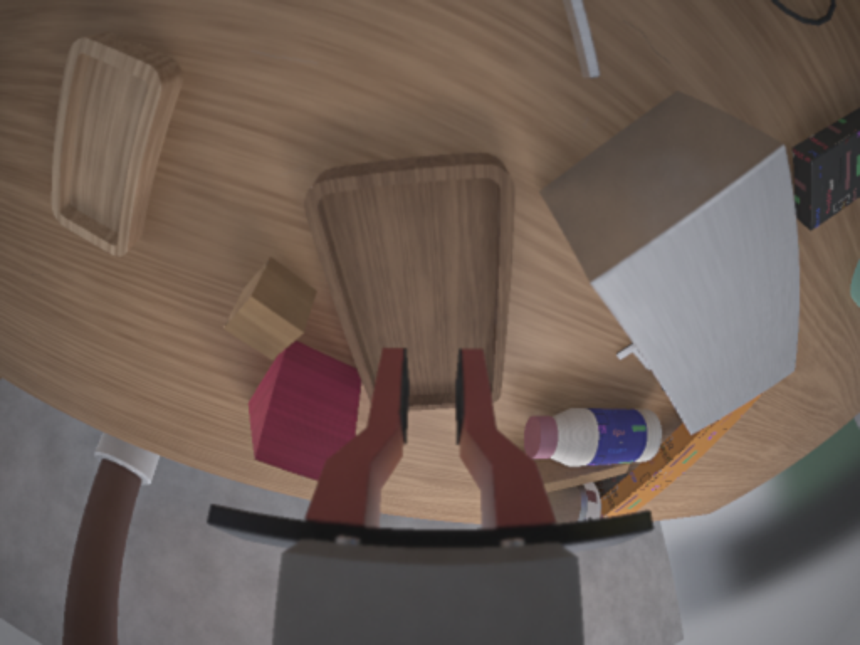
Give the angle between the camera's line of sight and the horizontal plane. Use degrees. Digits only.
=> 46
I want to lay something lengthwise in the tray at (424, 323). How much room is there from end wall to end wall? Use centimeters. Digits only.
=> 14
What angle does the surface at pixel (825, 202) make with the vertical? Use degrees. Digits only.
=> 90
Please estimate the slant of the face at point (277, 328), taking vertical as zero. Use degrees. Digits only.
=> 89
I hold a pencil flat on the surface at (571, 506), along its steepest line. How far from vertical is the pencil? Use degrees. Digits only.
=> 0
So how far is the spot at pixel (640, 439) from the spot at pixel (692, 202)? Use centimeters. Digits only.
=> 21
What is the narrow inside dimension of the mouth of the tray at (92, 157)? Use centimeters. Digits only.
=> 4
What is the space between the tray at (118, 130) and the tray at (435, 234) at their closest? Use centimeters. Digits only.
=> 7
